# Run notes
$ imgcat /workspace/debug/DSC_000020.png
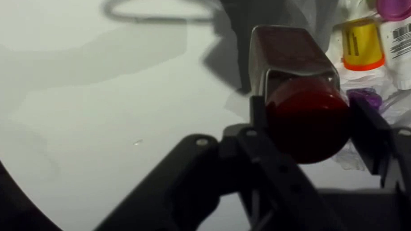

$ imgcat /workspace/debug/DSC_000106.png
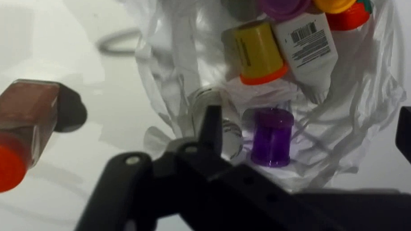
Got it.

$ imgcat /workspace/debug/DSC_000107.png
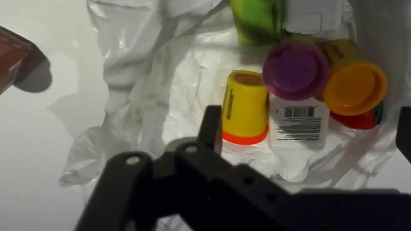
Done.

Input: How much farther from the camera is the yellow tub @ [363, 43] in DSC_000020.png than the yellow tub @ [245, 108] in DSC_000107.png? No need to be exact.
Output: 4 in.
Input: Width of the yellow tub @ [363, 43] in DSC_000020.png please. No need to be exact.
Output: 2 in.
